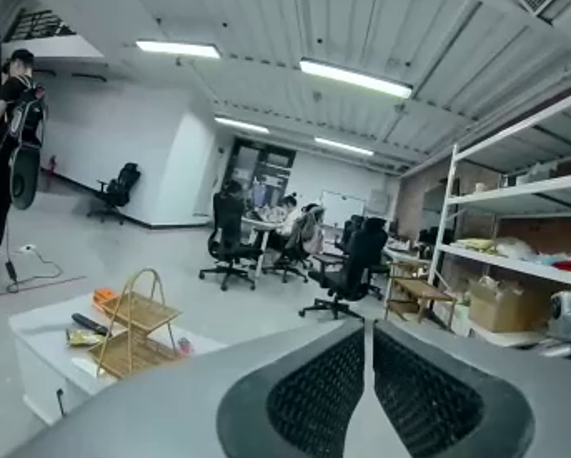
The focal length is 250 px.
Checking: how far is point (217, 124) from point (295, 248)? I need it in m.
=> Close to 3.956 m.
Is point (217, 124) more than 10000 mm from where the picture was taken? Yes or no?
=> No.
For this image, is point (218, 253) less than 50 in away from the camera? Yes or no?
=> No.
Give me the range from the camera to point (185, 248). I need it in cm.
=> Its depth is about 415.2 cm.
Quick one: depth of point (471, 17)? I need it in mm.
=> Approximately 1189 mm.
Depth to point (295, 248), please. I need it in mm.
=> I'd estimate 3706 mm.
